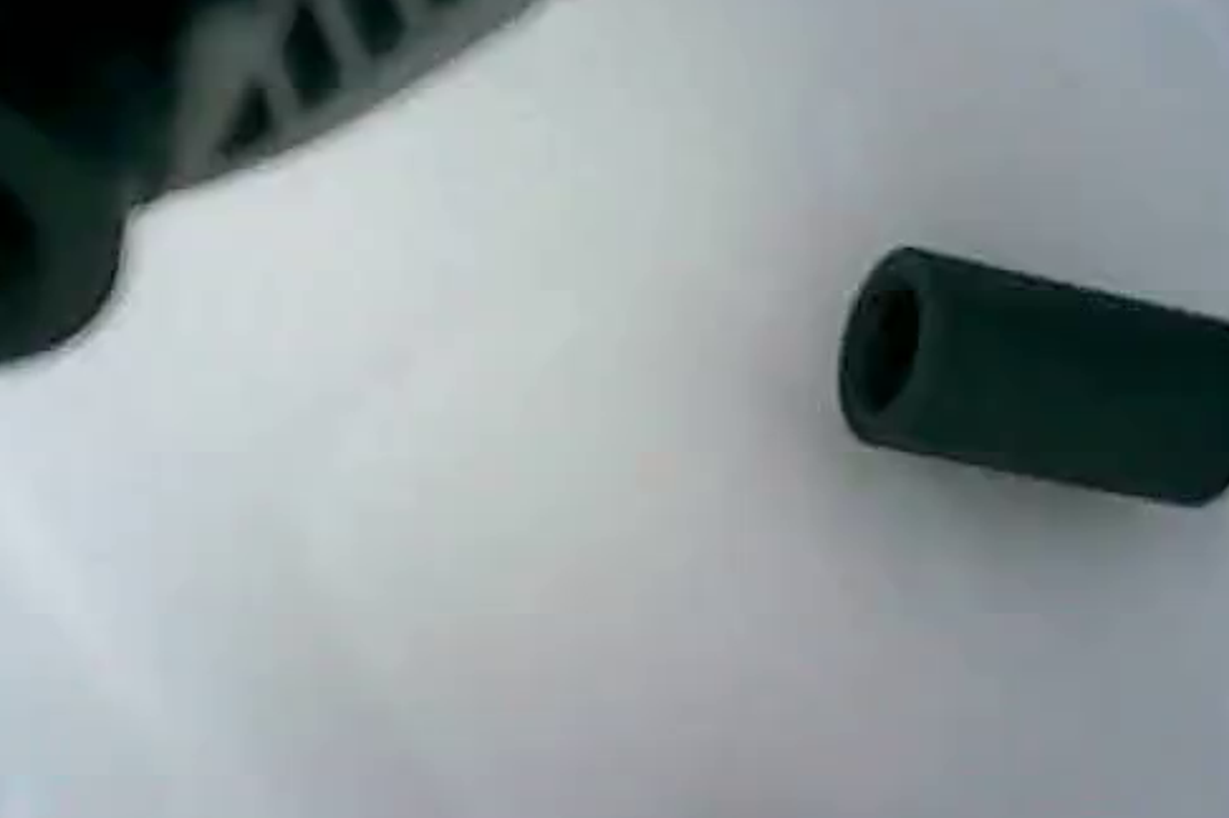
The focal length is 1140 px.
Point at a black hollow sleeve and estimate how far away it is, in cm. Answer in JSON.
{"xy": [972, 362], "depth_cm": 10.5}
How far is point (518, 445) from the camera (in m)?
0.110
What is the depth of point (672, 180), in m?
0.120
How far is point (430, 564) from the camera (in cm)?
10.5
